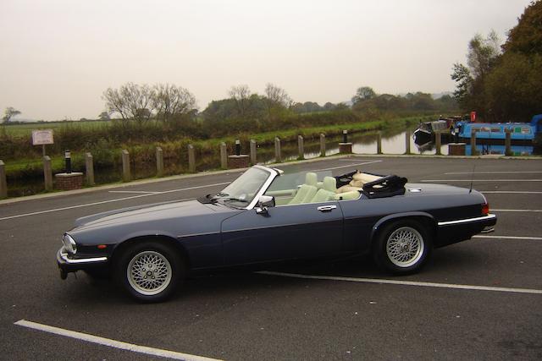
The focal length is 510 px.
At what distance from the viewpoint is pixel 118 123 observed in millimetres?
40531

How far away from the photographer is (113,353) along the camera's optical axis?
4078 mm

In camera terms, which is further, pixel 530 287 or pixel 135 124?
pixel 135 124

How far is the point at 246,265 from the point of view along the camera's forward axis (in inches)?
211

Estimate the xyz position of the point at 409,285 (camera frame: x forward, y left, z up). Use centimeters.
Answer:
(546, -149, -113)

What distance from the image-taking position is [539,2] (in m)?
48.4

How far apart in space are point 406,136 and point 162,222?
19642 mm

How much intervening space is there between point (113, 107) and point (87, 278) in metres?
42.0

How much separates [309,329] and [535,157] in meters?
18.2

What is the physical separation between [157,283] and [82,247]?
0.84 metres

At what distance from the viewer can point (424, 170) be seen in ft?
55.3

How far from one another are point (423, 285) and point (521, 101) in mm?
43378

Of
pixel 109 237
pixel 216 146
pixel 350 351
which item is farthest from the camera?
pixel 216 146

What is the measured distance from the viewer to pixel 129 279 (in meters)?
5.16

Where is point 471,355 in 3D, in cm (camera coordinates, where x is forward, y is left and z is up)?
(379, -150, -131)

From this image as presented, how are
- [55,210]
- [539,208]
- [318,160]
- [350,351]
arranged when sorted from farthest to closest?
[318,160] → [55,210] → [539,208] → [350,351]

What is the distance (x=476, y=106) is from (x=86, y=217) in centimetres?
5346

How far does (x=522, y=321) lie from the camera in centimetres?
437

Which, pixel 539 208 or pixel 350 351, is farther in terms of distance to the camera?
pixel 539 208

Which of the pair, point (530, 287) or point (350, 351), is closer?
point (350, 351)

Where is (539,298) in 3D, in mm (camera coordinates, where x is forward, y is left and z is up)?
(4879, -2584, -1139)

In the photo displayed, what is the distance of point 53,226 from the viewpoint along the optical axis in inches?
396

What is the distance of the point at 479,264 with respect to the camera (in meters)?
6.16
